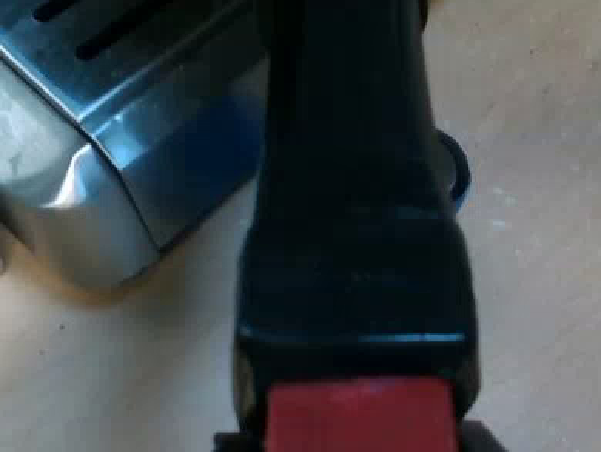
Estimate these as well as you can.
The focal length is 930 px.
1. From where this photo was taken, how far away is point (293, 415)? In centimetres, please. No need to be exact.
9
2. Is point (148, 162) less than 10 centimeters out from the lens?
no
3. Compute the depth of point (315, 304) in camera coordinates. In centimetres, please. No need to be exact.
10
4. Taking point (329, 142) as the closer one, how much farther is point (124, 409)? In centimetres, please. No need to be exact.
15
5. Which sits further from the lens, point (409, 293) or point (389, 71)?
point (389, 71)
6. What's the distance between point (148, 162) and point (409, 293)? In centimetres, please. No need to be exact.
15
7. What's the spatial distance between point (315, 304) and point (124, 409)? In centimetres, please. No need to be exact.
17
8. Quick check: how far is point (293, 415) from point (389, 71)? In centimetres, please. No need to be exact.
5
